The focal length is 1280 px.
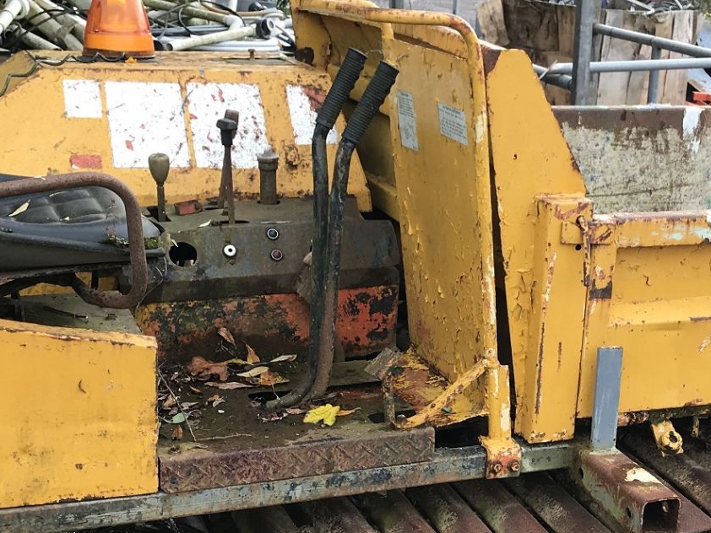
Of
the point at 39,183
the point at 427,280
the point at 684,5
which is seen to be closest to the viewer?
the point at 39,183

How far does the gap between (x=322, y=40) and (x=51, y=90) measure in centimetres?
89

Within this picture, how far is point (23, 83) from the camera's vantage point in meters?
3.92

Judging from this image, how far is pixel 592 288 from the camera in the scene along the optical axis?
121 inches

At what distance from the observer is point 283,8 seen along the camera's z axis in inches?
394

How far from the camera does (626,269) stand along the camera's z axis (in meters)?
3.15

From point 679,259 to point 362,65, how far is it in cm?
106

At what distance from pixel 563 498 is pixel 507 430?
36 cm

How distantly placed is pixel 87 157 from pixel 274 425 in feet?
3.52

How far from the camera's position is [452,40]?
3.18m

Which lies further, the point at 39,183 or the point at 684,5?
the point at 684,5

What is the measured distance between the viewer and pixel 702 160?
471 centimetres

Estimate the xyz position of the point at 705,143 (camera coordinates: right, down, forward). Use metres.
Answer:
(1.30, -0.46, 4.69)

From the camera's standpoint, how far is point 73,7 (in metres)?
9.09

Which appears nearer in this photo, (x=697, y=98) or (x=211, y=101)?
(x=211, y=101)

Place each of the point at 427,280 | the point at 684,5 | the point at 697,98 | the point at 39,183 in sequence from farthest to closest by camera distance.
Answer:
the point at 684,5 → the point at 697,98 → the point at 427,280 → the point at 39,183

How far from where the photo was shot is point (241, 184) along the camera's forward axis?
13.1 ft

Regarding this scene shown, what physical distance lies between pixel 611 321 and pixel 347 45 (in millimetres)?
1440

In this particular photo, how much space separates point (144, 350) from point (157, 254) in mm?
574

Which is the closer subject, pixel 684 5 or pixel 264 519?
pixel 264 519

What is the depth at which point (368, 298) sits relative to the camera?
3.83m

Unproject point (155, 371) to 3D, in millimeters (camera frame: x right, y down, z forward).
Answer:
(-473, 253, 3105)

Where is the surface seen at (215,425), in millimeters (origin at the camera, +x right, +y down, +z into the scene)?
(-361, 415, 3359)
